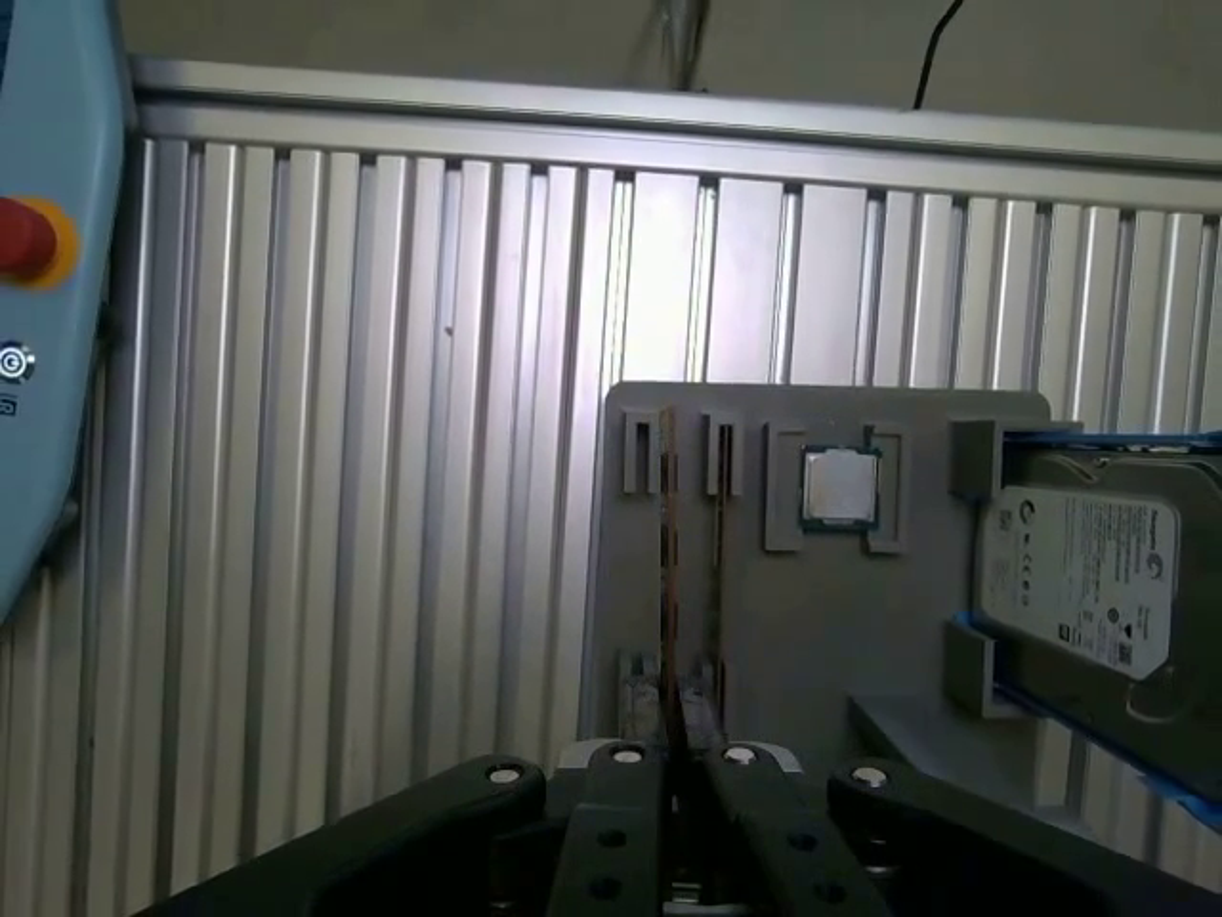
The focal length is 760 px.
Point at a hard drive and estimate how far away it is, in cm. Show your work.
Pixel: (1100, 530)
Opposite edges: (1098, 438), (1098, 740)
Apparent span = 740 - 438 = 302 px
True span ~ 10.4 cm
Distance = focal length * true span / apparent span = 760 * 10.4 / 302 = 26.2 cm
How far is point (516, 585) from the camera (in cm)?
35.0
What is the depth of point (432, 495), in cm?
34.9
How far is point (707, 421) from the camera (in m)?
0.33
